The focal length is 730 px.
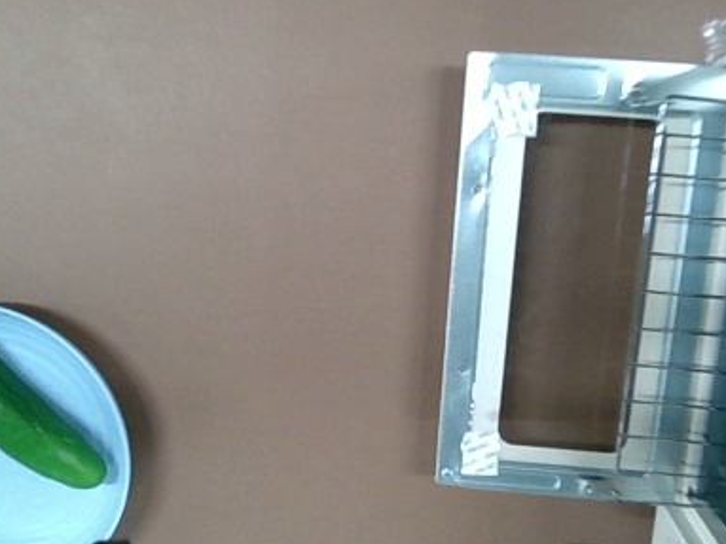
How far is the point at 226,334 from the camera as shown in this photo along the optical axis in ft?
1.76

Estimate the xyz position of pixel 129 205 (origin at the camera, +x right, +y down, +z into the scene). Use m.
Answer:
(-0.164, -0.047, 0.529)

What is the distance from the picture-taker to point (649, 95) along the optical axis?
1.468 ft

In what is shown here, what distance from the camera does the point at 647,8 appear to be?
0.48 metres

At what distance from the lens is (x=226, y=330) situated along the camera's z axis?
0.54 meters

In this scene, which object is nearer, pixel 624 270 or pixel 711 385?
pixel 711 385

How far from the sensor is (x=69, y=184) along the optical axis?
1.741 ft

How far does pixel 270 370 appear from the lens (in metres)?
0.54

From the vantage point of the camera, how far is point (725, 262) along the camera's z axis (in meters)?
0.45

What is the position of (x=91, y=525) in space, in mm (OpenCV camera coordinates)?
(-204, 192, 555)

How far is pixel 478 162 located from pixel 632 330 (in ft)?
0.55

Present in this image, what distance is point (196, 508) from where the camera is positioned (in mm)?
559

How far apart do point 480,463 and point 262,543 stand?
187mm

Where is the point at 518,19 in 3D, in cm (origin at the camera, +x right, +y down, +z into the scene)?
(10.4, -16.9, 48.7)

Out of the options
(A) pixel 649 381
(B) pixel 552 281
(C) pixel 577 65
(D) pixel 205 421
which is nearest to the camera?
(C) pixel 577 65

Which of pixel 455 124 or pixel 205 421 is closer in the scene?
pixel 455 124

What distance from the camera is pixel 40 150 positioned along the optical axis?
0.53m

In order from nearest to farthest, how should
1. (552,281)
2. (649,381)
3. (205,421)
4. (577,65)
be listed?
1. (577,65)
2. (649,381)
3. (552,281)
4. (205,421)

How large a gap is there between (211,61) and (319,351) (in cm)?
21.5

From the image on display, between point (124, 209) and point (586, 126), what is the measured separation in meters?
0.33

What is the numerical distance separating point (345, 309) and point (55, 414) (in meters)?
0.22

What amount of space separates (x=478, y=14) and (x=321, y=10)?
105 mm
